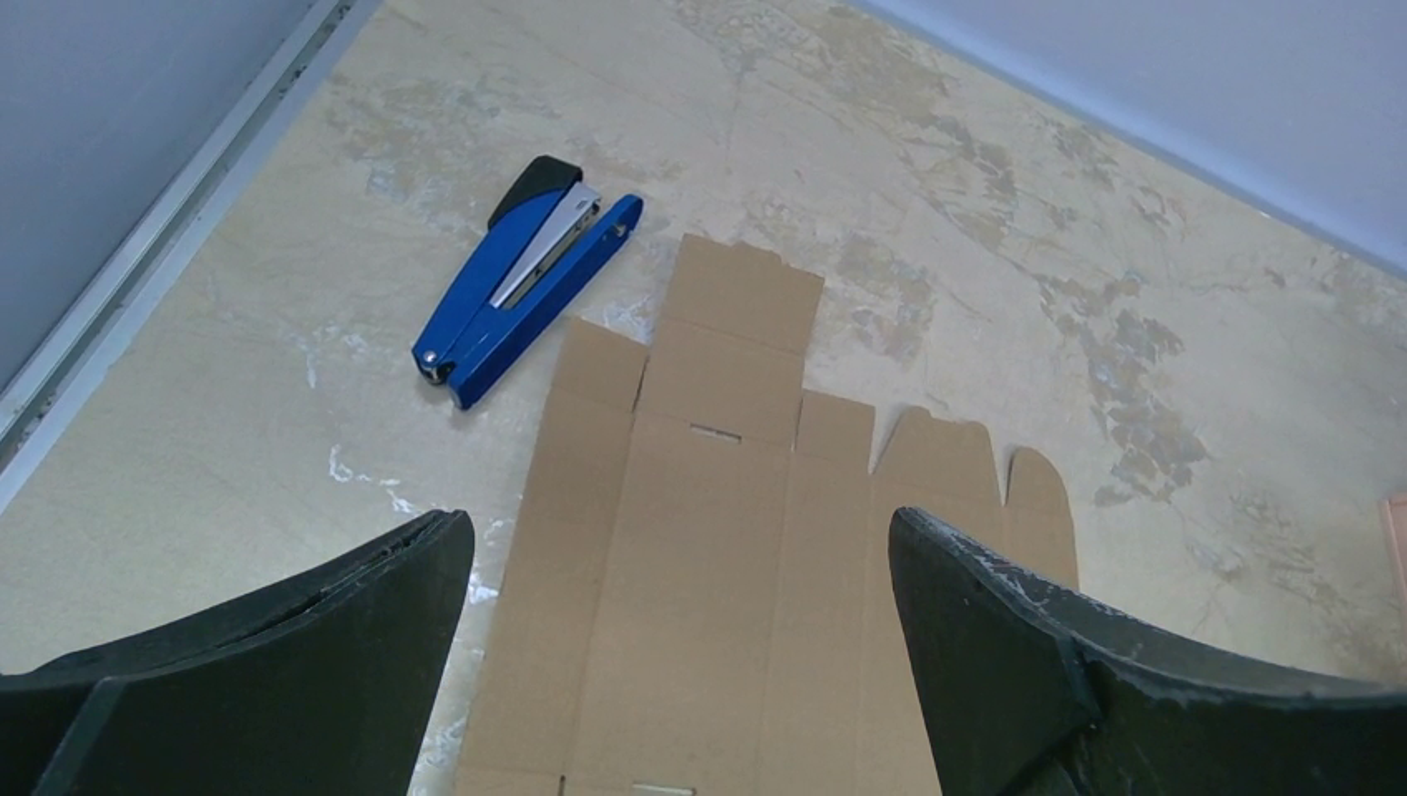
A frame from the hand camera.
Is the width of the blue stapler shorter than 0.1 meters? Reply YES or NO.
YES
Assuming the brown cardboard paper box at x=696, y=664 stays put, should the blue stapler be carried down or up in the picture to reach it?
Down
